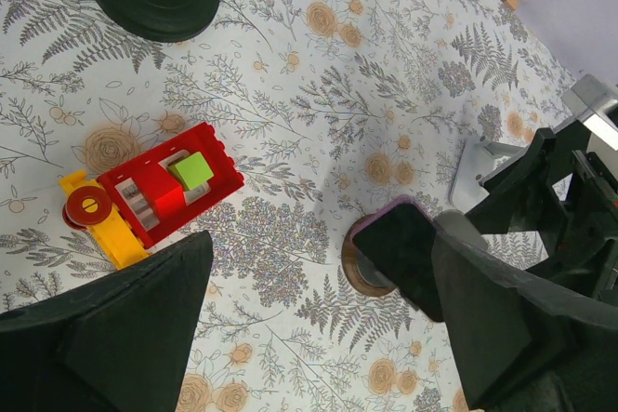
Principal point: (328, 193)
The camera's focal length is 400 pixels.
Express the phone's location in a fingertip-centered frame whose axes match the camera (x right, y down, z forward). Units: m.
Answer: (0.062, 0.022, 0.218)
